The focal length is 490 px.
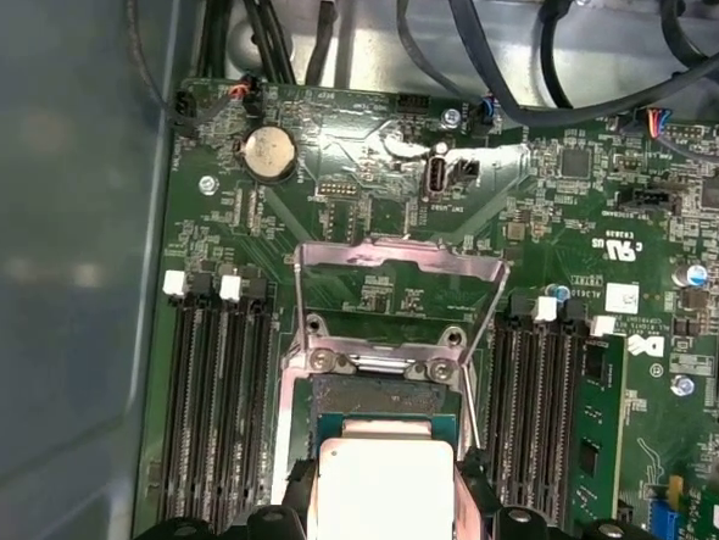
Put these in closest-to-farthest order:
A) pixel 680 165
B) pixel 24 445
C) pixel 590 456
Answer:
pixel 24 445, pixel 590 456, pixel 680 165

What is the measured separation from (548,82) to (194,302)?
17.0cm

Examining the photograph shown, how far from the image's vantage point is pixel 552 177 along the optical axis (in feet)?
0.642

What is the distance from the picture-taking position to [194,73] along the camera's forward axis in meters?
0.207

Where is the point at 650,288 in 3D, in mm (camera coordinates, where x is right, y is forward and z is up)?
(117, 194, -7)

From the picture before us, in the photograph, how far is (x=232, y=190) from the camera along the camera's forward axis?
194 mm

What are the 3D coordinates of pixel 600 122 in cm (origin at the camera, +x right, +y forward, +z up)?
(9.9, 19.7, 6.0)

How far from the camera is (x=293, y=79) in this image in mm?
208

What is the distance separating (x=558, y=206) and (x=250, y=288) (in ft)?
0.413

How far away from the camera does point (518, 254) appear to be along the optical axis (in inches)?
7.63

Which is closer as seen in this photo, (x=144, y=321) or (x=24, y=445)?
(x=24, y=445)

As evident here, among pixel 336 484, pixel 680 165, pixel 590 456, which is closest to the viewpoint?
pixel 336 484

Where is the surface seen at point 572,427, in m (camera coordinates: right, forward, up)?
(0.082, 0.184, -0.061)

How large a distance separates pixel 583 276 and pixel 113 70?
184 millimetres

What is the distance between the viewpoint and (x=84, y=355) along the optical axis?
14.8cm

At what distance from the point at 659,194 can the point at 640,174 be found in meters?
0.015

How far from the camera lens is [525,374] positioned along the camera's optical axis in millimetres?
187

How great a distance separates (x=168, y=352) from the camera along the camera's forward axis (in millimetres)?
187

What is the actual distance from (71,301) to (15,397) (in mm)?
31

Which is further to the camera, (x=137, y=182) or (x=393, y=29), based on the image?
(x=393, y=29)

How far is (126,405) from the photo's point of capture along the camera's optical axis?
17.7 cm

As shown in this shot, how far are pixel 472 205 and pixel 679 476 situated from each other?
13.6 cm

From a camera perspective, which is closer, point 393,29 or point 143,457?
point 143,457
